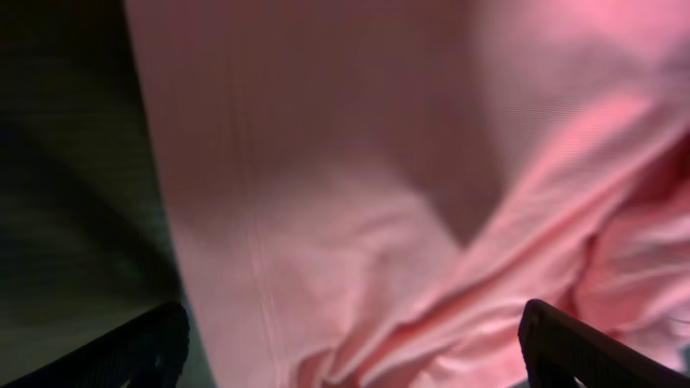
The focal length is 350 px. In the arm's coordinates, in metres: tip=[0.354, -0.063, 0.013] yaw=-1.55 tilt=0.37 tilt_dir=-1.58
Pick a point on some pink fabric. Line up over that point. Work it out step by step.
Pink fabric: at (421, 150)
Where the gripper would land: (333, 296)
Error right in the picture ≈ 0.025 m
Error up in the picture ≈ 0.042 m
Picture right, in the arm's axes = (cos(yaw), sin(yaw)) = (cos(-1.55), sin(-1.55)) = (0.021, -1.000)
Picture up, in the arm's axes = (-sin(yaw), cos(yaw)) = (1.000, 0.021)
Move = error right · picture right + error up · picture up = 0.025 · (0.021, -1.000) + 0.042 · (1.000, 0.021) = (0.043, -0.024) m
New position = tip + move = (0.354, -0.063) + (0.043, -0.024) = (0.397, -0.087) m
Distance to move = √(0.043² + (-0.024)²) = 0.049 m
Lined up already (within 0.02 m)? 0.049 ≥ 0.02, so no
